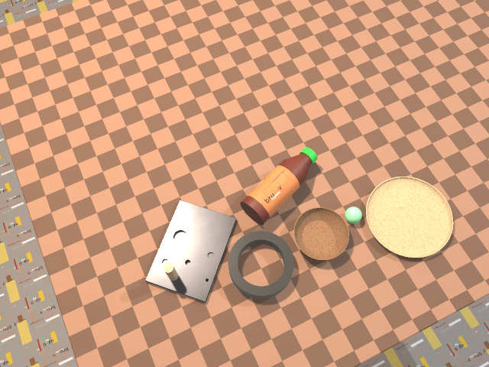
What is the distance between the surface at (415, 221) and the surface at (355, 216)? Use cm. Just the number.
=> 10.9
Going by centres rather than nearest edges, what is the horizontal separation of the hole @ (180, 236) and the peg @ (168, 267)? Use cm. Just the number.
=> 6.7
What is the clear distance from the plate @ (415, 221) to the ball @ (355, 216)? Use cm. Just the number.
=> 0.9
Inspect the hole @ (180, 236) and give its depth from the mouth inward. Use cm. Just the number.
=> 0.6
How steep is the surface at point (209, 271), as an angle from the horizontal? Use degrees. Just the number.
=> 0
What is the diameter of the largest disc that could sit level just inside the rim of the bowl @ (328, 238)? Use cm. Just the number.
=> 8.8
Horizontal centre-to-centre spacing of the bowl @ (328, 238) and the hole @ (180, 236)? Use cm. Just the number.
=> 23.4
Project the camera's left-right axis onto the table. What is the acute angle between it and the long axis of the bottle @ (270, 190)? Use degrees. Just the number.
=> 47
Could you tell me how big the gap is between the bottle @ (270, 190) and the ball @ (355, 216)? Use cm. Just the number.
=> 8.5
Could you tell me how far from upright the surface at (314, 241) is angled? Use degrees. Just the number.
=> 90
